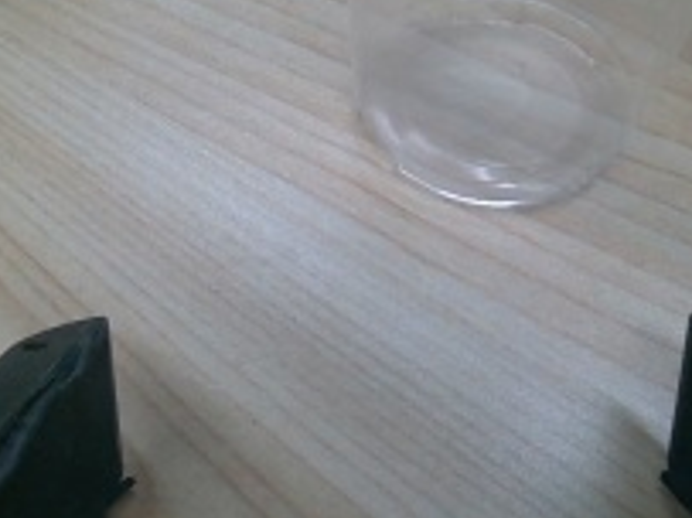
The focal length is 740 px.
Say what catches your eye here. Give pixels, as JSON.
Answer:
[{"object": "clear plastic cup", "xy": [495, 83]}]

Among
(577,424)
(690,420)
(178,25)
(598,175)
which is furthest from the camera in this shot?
(178,25)

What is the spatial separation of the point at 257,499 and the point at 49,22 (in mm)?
105

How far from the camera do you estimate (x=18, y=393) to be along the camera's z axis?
0.067m

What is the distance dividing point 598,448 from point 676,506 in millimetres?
12

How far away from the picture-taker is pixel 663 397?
0.350 feet

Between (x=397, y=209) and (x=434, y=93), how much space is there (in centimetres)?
2.0

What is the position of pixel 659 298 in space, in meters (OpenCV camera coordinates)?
(0.049, 0.006, 0.116)

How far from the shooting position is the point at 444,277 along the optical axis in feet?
0.384

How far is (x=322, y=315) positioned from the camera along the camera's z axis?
0.371 feet

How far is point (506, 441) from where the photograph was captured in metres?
0.102

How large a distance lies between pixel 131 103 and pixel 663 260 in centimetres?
9.6

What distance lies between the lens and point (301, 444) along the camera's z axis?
102 mm

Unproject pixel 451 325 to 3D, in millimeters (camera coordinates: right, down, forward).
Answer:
(16, 10, 112)

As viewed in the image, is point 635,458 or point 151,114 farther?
point 151,114

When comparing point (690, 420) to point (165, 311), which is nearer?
point (690, 420)

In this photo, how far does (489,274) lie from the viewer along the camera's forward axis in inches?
4.63

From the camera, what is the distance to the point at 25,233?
12.0 cm
